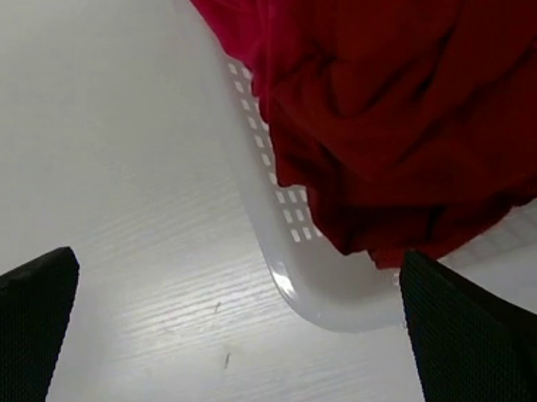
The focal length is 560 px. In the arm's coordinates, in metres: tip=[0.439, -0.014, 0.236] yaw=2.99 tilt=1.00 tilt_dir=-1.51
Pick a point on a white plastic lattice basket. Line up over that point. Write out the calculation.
White plastic lattice basket: pixel (338, 291)
Where the gripper would land: (332, 254)
Offset right in the picture: about 0.005 m
Offset up in the picture: about -0.017 m
Picture right, in the arm's axes = (cos(yaw), sin(yaw)) = (cos(2.99), sin(2.99)) = (-0.989, 0.151)
Picture up, in the arm's axes = (-sin(yaw), cos(yaw)) = (-0.151, -0.989)
Move = offset right * picture right + offset up * picture up = 0.005 * (-0.989, 0.151) + (-0.017) * (-0.151, -0.989) = (-0.002, 0.018) m
New position = tip + move = (0.439, -0.014) + (-0.002, 0.018) = (0.437, 0.004) m
Length of the move = sqrt((-0.002)^2 + 0.018^2) = 0.018 m
Lined up to begin with (within 0.02 m)? 0.018 < 0.02, so yes
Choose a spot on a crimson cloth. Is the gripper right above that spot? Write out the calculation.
Crimson cloth: pixel (506, 40)
Where the gripper would land: (332, 254)
Offset right in the picture: about 0.082 m
Offset up in the picture: about 0.095 m
Picture right, in the arm's axes = (cos(yaw), sin(yaw)) = (cos(2.99), sin(2.99)) = (-0.989, 0.151)
Picture up, in the arm's axes = (-sin(yaw), cos(yaw)) = (-0.151, -0.989)
Move = offset right * picture right + offset up * picture up = 0.082 * (-0.989, 0.151) + 0.095 * (-0.151, -0.989) = (-0.095, -0.082) m
New position = tip + move = (0.439, -0.014) + (-0.095, -0.082) = (0.344, -0.096) m
Length of the move = sqrt((-0.095)^2 + (-0.082)^2) = 0.125 m
Lined up (within 0.02 m)? 0.125 >= 0.02, so no
